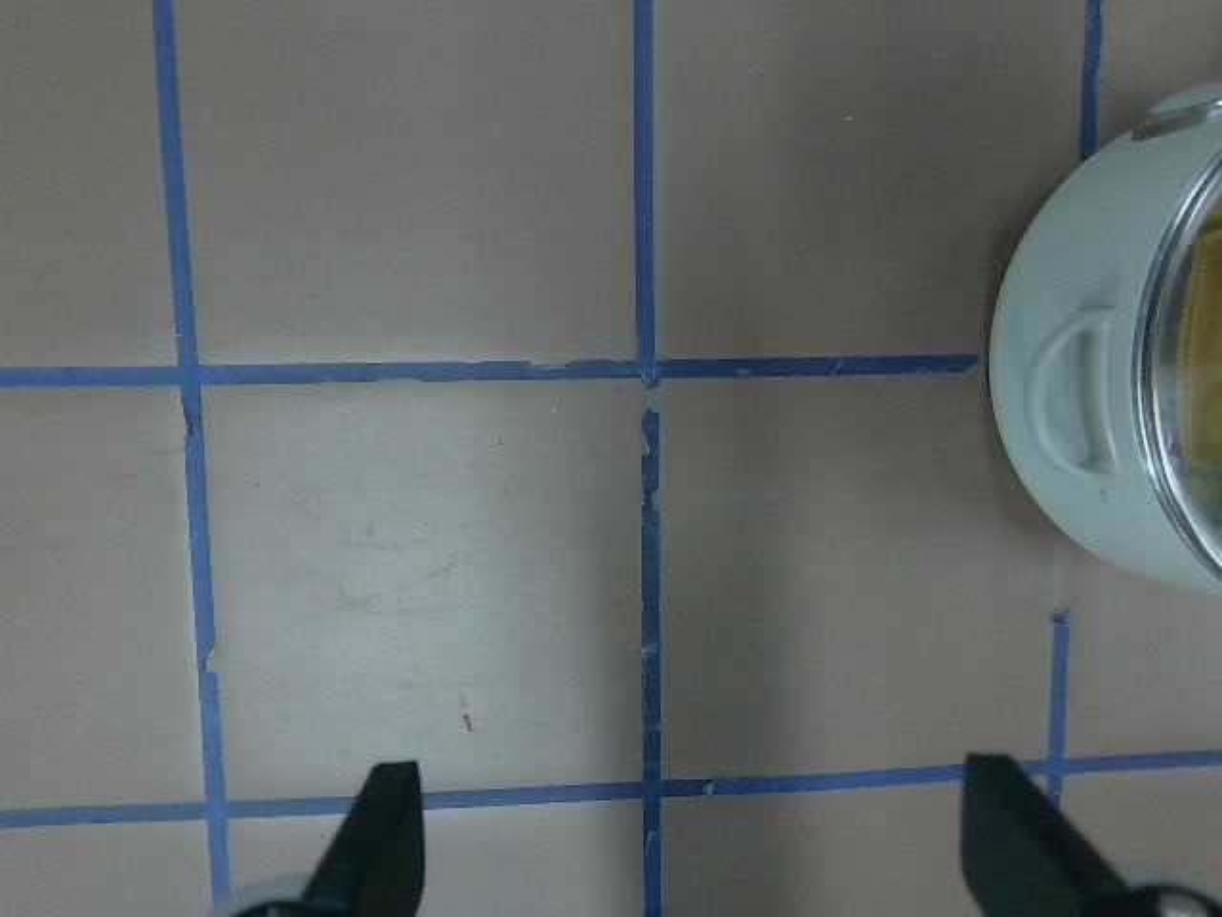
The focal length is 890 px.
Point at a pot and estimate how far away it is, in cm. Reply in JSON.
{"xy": [1070, 440], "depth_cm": 38.9}
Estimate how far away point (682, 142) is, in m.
0.460
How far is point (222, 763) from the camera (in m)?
0.480
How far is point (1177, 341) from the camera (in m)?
0.360
